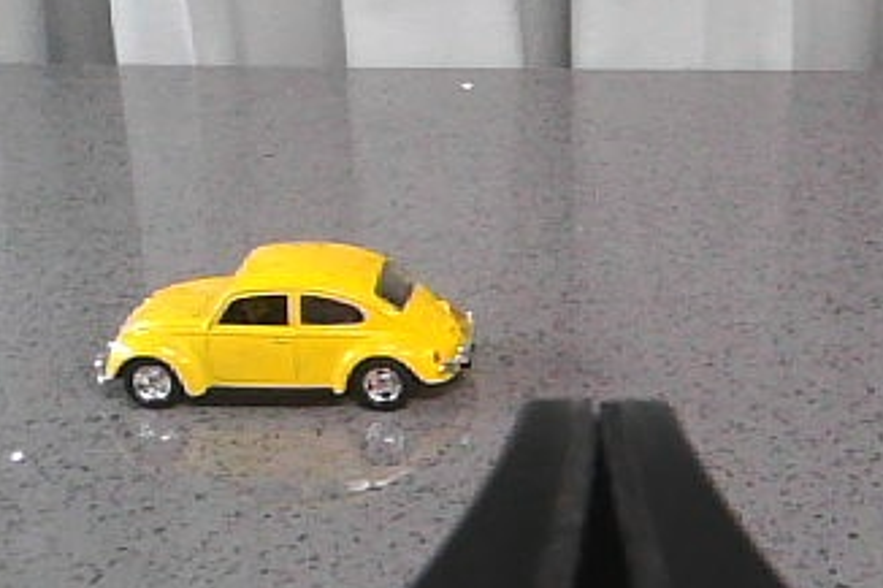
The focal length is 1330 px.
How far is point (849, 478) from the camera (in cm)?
36.1
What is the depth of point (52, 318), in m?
0.455
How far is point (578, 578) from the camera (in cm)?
8.7
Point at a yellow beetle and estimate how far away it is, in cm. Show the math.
Pixel: (329, 315)
Edges: (126, 322), (473, 326)
Size in the image = sqrt((473 - 126)^2 + (326 - 322)^2) = 347 px
Actual size: about 10.3 cm
Depth = focal length * actual size / size in the image = 1330 * 10.3 / 347 = 39.5 cm
